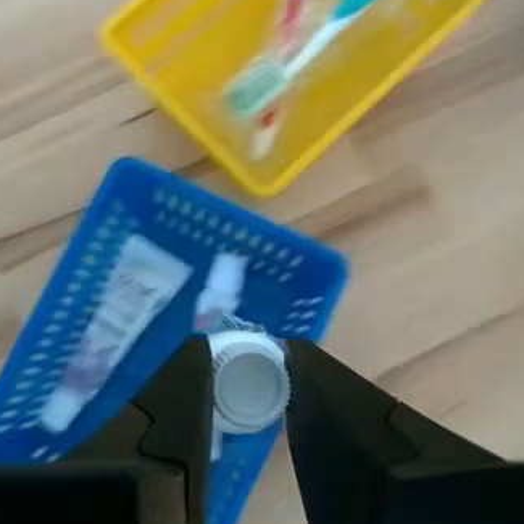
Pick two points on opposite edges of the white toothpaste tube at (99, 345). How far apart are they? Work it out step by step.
Physical span ~ 10.3 cm
Endpoints: (46, 426), (163, 250)
Apparent span = sqrt((163 - 46)**2 + (426 - 250)**2) = 211 px
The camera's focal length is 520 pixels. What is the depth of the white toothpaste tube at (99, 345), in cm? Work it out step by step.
Depth = focal length * physical span / apparent span = 520 * 10.3 / 211 = 25.4 cm
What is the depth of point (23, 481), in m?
0.035
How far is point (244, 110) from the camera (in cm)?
25.7
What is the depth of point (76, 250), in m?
0.226
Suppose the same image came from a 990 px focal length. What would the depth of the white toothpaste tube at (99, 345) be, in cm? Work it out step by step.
Depth = focal length * physical span / apparent span = 990 * 10.3 / 211 = 48.3 cm
